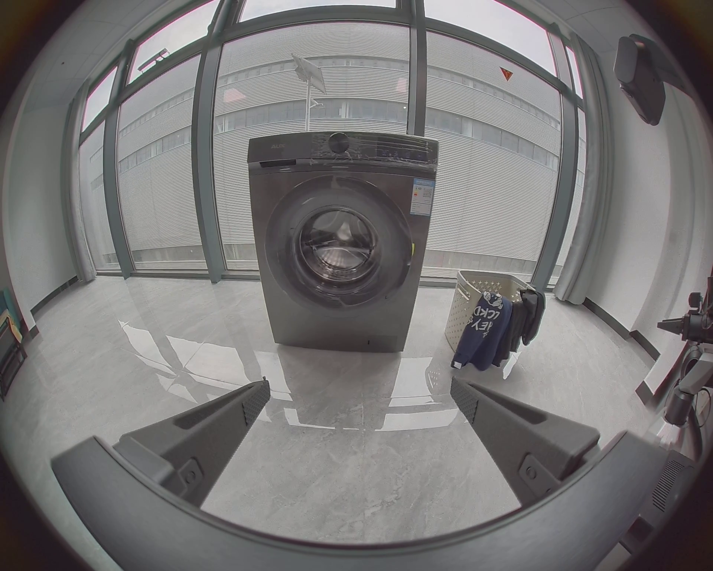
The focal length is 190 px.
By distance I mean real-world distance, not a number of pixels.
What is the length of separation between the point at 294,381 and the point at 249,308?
0.63 meters

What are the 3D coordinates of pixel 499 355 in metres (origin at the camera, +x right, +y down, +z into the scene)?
(0.624, 0.305, 0.693)

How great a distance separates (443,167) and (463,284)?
92.9 cm

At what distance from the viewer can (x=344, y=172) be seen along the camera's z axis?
1.688 ft

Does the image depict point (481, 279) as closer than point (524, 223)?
Yes

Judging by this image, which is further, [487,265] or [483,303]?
[487,265]

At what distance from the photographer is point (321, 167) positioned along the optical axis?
50.7 centimetres

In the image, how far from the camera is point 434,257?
1474mm

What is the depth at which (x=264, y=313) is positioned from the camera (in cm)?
107.7

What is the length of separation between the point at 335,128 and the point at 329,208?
2.957 feet

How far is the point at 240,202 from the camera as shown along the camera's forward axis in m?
1.25

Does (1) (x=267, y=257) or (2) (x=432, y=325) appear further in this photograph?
(2) (x=432, y=325)

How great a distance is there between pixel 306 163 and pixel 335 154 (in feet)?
0.29

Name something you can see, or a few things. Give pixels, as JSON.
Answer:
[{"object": "black stand", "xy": [691, 350]}]

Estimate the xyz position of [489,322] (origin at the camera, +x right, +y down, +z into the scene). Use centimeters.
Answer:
(51.8, 14.7, 65.2)

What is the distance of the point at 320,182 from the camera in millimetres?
533

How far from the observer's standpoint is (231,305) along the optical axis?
1.12 meters

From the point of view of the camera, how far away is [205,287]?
131.4 cm
